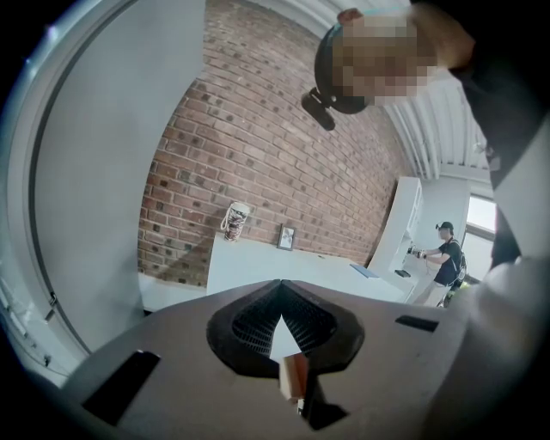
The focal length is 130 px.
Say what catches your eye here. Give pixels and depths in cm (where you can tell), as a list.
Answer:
- brick wall (257, 145): 61.3 cm
- jar (237, 221): 55.8 cm
- person (446, 255)
- small block (290, 371)

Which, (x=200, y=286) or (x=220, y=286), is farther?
(x=200, y=286)

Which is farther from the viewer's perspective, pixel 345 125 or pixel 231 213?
pixel 345 125

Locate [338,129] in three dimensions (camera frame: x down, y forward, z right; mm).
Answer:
(-638, 780, 434)

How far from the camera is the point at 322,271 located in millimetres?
649

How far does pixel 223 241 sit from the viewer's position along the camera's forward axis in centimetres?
55.8

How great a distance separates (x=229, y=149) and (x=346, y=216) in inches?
39.08

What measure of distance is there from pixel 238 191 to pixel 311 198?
1.517 feet

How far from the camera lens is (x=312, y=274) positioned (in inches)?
22.26

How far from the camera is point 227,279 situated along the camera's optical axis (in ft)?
1.085

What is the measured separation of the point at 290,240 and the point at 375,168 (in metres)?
1.126

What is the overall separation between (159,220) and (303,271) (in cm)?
74.2

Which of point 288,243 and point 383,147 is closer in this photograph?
point 288,243

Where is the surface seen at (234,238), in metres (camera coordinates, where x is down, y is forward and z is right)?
(0.097, 0.575, -0.202)

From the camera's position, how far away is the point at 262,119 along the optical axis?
58.4cm

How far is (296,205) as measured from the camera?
79.8 cm

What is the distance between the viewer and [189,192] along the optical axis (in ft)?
1.782

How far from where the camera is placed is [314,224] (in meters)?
0.897
